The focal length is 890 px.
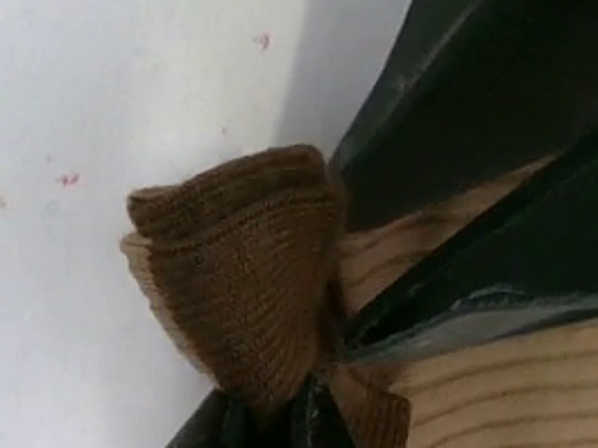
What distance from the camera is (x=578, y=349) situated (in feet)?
0.581

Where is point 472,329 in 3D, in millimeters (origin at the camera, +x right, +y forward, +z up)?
(23, 115, -14)

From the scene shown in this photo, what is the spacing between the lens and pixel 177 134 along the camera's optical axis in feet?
0.539

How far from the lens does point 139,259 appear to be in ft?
0.436

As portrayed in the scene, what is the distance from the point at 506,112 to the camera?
0.129 meters

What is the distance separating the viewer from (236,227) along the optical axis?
0.443ft

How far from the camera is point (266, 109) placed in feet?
0.543

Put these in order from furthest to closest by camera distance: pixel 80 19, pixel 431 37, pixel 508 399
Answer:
pixel 508 399 > pixel 80 19 > pixel 431 37

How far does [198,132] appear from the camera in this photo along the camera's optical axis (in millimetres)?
165

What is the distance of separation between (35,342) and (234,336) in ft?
0.181

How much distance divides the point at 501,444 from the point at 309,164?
0.262ft

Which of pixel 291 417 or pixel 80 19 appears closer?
pixel 291 417

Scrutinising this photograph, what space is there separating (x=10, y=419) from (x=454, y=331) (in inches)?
3.90

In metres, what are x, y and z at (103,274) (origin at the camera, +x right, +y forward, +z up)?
(-0.037, 0.169, -0.010)

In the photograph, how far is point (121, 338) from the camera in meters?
0.173

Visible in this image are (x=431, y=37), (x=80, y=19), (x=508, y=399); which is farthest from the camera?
(x=508, y=399)

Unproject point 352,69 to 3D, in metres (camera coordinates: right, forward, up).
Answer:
(0.010, 0.166, 0.028)

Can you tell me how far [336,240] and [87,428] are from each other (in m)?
0.069

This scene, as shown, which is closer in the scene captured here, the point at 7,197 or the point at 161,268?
the point at 161,268

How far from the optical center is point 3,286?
6.56 inches

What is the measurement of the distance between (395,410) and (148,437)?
0.052 m
